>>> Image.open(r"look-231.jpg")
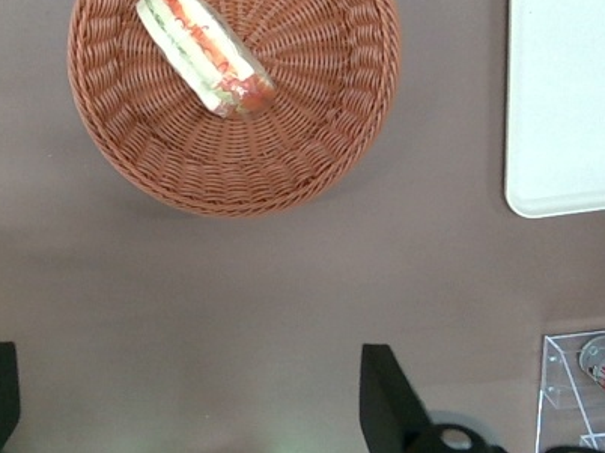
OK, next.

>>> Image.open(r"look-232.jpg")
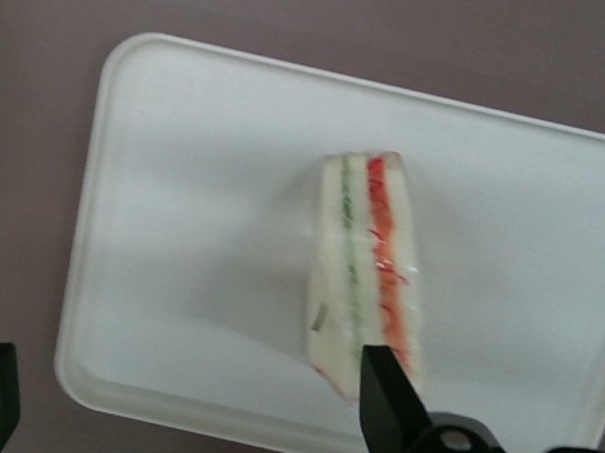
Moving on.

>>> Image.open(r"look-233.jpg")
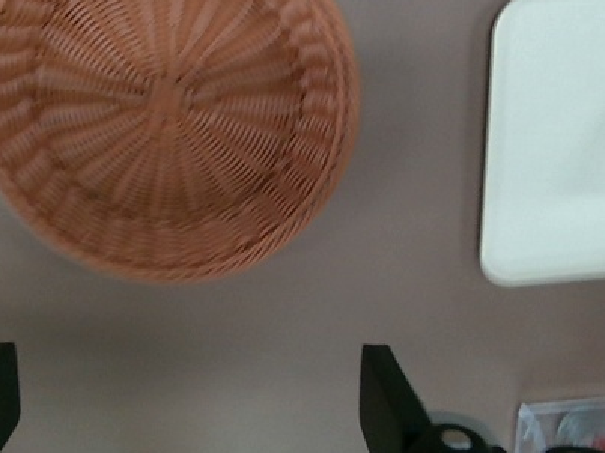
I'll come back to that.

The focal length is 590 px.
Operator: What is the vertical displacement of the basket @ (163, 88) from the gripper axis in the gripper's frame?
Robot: 6.3 cm up
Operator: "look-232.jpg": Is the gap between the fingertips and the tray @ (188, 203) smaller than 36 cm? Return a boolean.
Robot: true
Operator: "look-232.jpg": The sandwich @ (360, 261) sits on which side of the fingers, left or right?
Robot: right
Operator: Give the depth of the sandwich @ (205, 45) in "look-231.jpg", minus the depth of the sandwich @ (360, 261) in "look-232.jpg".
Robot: 11.2 cm
